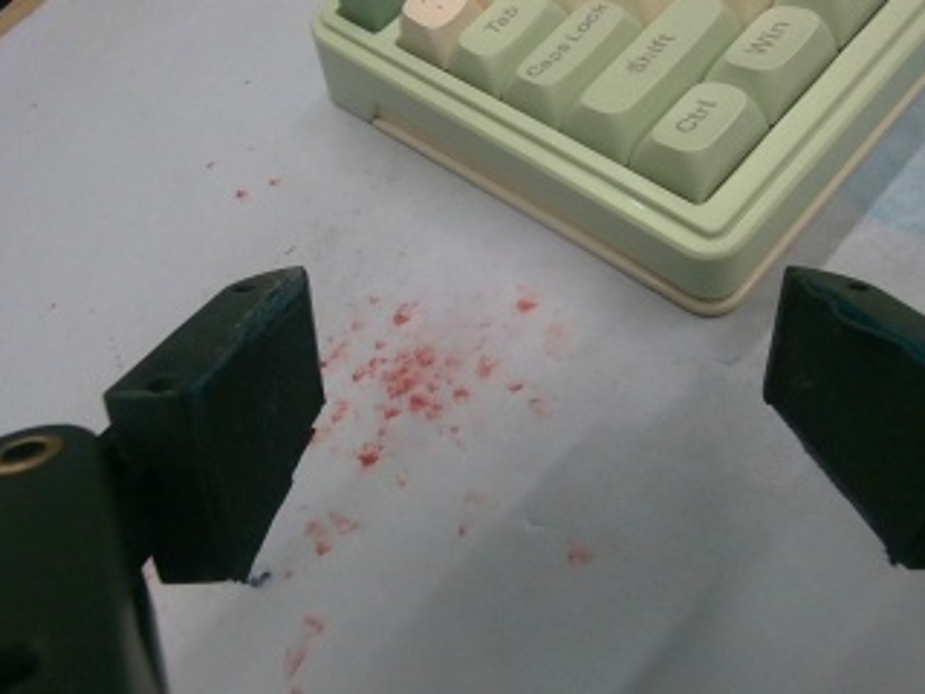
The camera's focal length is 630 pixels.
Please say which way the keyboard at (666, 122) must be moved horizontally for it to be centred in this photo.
left
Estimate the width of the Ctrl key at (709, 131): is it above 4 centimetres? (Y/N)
N
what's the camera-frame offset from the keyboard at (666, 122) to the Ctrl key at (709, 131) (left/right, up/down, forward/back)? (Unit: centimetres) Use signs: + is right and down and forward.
0.7, 0.3, -0.5
